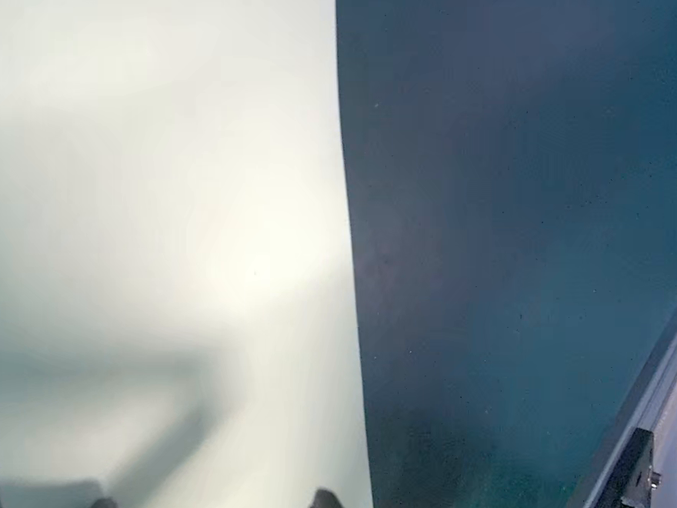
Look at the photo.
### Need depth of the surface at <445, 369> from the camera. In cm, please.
about 19.7 centimeters

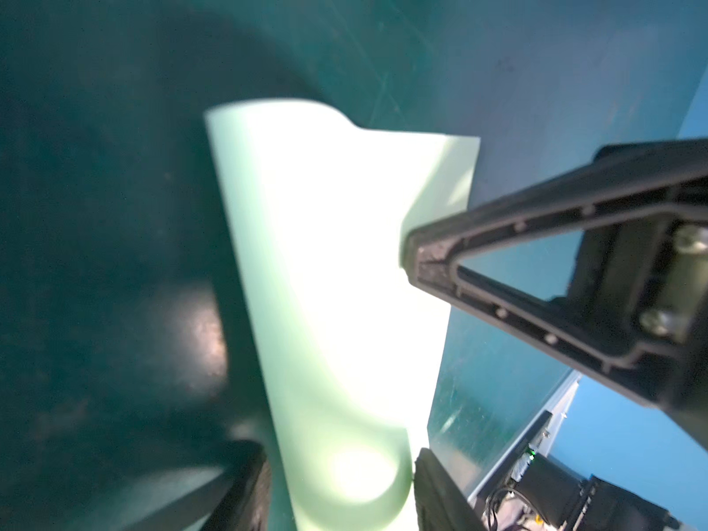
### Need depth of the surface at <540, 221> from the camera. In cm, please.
about 8.7 centimeters

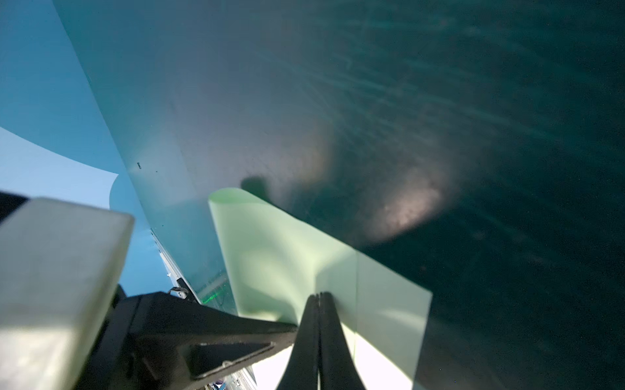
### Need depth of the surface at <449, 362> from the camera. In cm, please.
about 6.5 centimeters

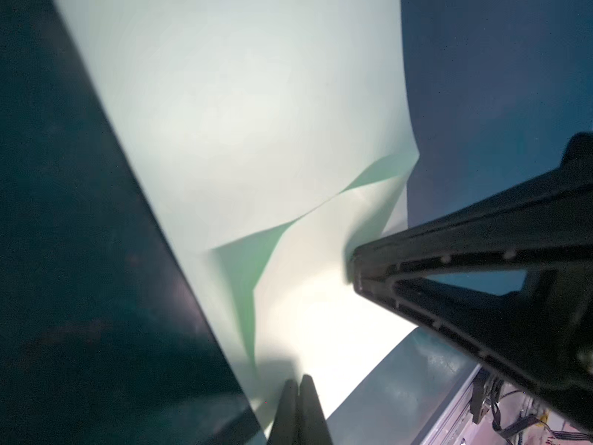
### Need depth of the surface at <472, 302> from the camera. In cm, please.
about 8.0 centimeters

